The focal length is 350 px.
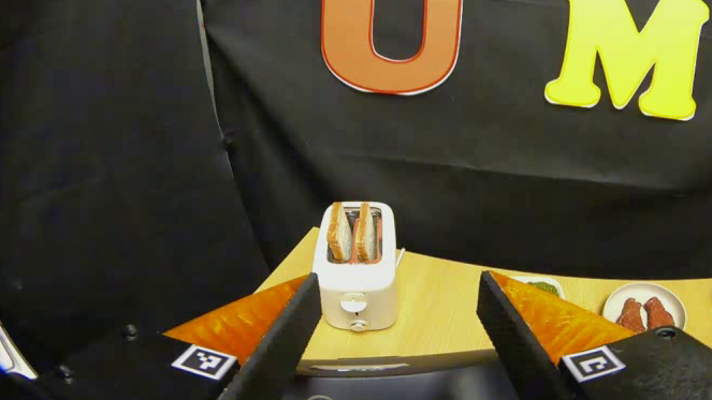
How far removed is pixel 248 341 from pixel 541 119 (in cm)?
60.7

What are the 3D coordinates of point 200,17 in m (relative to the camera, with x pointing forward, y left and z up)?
(0.609, 0.372, 0.430)

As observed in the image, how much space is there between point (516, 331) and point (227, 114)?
2.595 ft

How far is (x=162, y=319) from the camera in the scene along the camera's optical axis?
2.513ft

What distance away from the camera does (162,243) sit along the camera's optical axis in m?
0.73

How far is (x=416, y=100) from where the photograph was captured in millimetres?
599

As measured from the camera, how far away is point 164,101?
0.62 metres

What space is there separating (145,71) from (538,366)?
29.77 inches

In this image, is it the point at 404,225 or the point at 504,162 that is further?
the point at 404,225

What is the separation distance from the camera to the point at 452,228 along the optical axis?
0.73m

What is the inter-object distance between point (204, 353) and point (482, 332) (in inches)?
20.22

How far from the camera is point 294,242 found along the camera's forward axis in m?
0.96

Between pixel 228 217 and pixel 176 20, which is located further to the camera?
pixel 228 217

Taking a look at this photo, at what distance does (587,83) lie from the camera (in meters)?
0.47

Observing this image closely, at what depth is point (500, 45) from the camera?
1.605 feet

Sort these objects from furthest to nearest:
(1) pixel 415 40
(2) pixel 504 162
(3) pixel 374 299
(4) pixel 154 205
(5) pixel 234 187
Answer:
(5) pixel 234 187 > (4) pixel 154 205 > (2) pixel 504 162 > (1) pixel 415 40 > (3) pixel 374 299

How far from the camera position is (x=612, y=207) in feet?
1.87

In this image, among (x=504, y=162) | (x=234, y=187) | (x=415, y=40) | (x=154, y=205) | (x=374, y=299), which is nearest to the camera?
(x=374, y=299)

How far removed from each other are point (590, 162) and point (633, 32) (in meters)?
0.29

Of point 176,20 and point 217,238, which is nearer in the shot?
point 176,20

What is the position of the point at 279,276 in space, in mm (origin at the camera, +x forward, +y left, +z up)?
(611, 142, -162)

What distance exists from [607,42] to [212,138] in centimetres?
85.7

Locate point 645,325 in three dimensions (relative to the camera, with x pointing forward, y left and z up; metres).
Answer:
(0.403, -0.473, -0.290)
